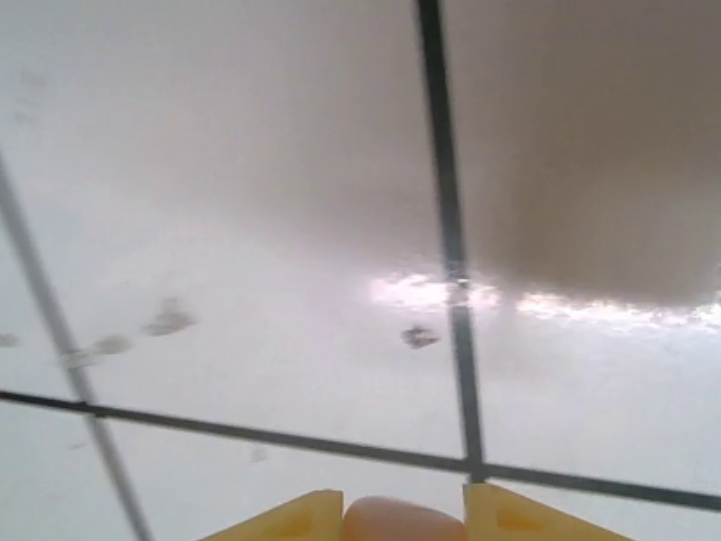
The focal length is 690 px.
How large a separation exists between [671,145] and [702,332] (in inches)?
1.21

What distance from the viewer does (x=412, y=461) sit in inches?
5.60

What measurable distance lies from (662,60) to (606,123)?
0.036 feet

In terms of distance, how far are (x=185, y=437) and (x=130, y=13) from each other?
9.7cm

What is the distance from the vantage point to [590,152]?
99mm

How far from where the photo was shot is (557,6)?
0.092m

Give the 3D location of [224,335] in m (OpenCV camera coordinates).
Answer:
(-0.028, 0.014, 0.146)

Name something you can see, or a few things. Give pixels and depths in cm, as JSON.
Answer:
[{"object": "tiled table", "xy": [180, 196], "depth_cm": 13.2}]

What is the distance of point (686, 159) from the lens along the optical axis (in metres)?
0.094

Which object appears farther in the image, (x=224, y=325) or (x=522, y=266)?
(x=224, y=325)

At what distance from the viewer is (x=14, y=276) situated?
163mm

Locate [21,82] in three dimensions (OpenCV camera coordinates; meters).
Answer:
(-0.065, -0.036, 0.134)

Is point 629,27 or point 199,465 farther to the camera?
point 199,465

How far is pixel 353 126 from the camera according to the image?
11.2cm

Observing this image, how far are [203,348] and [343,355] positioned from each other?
0.034m

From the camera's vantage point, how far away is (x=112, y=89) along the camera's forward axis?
126 millimetres

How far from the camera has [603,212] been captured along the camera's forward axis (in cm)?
10.2
